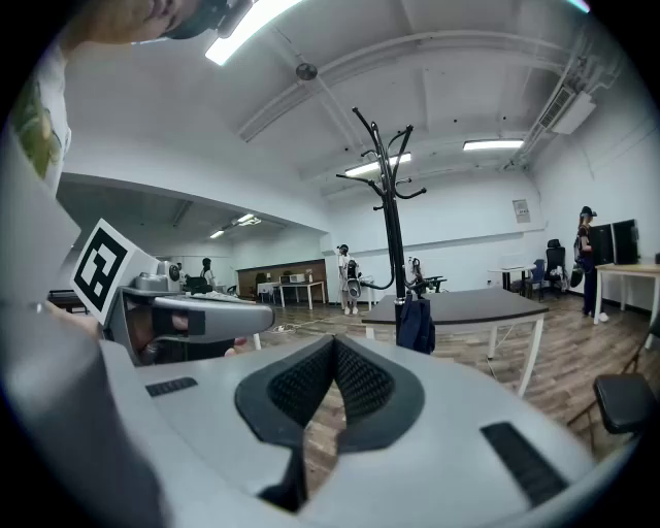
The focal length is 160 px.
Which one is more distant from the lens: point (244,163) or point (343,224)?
The farther one is point (343,224).
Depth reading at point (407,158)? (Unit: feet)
It's 7.2 feet away.
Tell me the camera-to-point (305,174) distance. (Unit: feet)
I'd say 11.2 feet.
